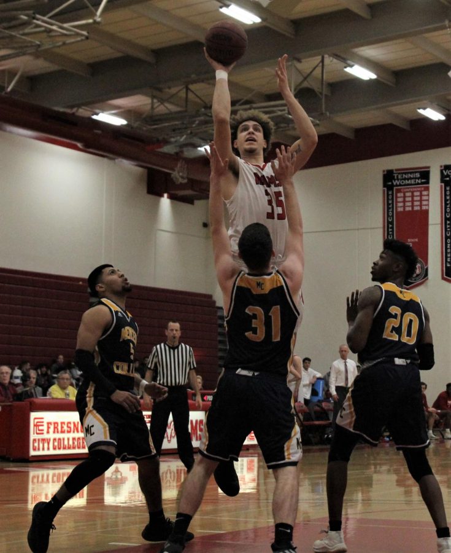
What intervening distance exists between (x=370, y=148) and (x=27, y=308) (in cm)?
1053

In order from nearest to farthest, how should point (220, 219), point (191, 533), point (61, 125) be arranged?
point (220, 219) < point (191, 533) < point (61, 125)

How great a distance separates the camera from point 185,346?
10953 millimetres

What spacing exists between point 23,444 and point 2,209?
8767 millimetres

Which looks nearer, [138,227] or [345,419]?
[345,419]

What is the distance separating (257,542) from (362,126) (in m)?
20.1

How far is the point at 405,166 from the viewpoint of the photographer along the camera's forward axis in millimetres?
23656

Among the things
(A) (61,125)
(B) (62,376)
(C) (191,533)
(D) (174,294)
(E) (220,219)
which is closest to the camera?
(E) (220,219)

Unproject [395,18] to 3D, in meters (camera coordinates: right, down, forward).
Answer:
(3.22, -4.88, 16.44)

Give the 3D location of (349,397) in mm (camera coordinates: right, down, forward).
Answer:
(762, 745, 5324)

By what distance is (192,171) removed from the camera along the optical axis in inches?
936

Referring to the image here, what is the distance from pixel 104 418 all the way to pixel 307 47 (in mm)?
13132

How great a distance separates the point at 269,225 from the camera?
5242 mm

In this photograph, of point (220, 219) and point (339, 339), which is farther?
point (339, 339)

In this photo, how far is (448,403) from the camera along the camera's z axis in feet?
70.8

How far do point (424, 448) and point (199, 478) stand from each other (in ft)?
4.87

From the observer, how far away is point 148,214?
24.8 meters

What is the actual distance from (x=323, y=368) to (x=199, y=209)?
630 centimetres

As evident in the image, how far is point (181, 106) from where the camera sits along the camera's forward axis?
22.4 metres

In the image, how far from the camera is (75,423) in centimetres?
1374

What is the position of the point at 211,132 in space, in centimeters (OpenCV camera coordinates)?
(-34, -346, 2084)

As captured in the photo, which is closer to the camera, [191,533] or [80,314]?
[191,533]

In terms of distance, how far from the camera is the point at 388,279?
5520 millimetres
